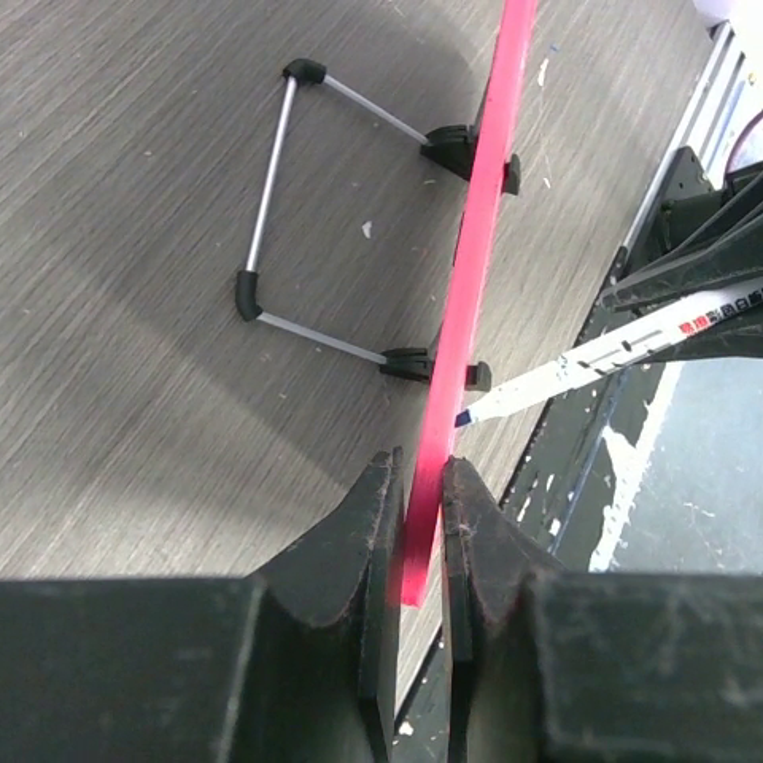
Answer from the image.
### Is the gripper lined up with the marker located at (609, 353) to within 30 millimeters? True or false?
False.

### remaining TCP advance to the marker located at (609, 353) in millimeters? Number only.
41

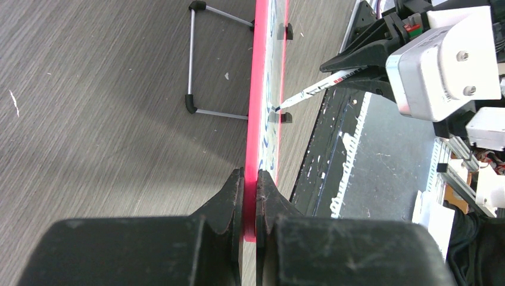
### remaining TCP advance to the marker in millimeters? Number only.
137

